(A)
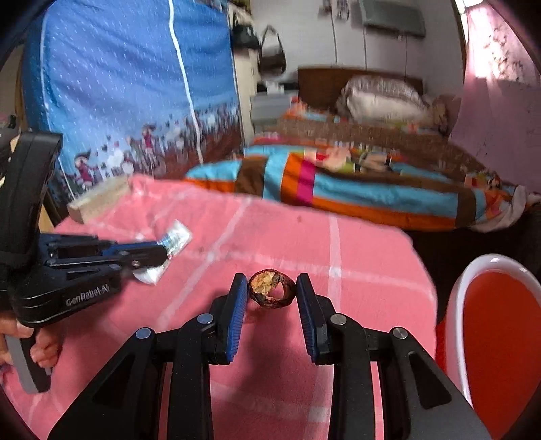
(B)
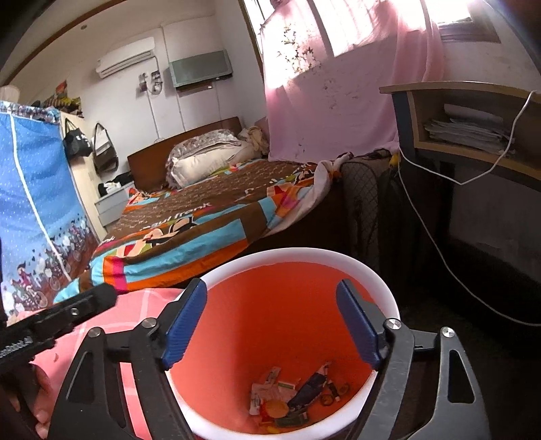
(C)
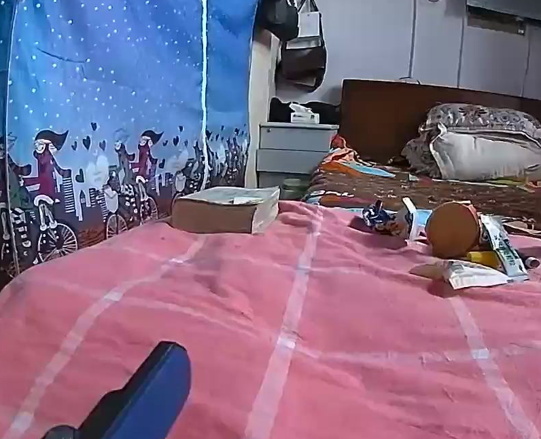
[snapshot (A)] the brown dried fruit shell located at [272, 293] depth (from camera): 11.4 cm
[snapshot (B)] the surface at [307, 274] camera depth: 29.4 cm
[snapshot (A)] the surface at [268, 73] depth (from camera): 191.5 cm
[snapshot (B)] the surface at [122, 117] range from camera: 177.5 cm
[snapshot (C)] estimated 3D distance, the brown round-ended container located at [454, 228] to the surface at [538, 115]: 261.6 cm
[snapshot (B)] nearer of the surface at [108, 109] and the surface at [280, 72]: the surface at [280, 72]
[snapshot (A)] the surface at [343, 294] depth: 13.4 cm
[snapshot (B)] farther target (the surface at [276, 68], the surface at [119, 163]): the surface at [119, 163]
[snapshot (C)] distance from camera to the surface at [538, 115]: 229.2 cm
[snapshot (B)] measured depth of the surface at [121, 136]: 185.3 cm
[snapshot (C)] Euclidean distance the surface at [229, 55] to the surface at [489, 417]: 161.7 cm
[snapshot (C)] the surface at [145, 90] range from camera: 97.8 cm
